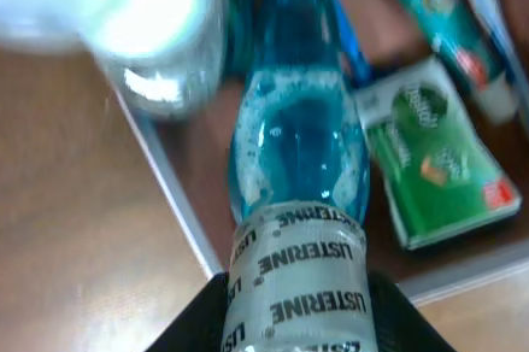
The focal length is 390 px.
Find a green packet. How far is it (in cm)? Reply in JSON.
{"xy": [451, 189], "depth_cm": 18.6}
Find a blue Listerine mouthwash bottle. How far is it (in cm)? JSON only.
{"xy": [298, 317], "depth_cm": 6.7}
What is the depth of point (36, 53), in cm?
22.9
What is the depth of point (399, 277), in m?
0.19
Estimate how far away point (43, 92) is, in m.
0.23
